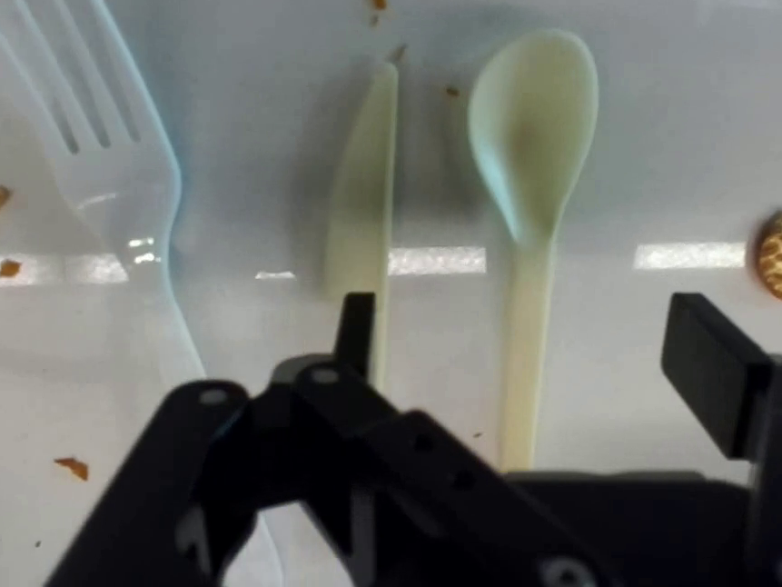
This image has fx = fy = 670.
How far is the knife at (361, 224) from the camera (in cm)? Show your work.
Actual size ~ 1.7 cm
Edge pixels: (327, 222), (391, 226)
Size in the image = sqrt((391 - 327)**2 + (226 - 222)**2) = 64 px
Distance from the camera = focal length * actual size / size in the image = 670 * 1.7 / 64 = 17.8 cm
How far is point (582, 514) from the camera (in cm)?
8.7
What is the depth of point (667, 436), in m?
0.23
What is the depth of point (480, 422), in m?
0.21
